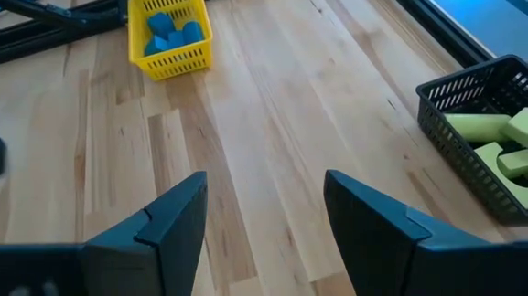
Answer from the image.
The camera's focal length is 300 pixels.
If the gripper wants to line up with the lime green block at [478, 127], which way should it move laterally? Answer: Right.
Going sideways, which direction moves the gripper away from the black bin at [484, 89]: right or left? Answer: Left.
Would the fingertips undershoot the level of the black bin at [484, 89] were the gripper moved 20in forward along its axis? (Y/N) Answer: N.
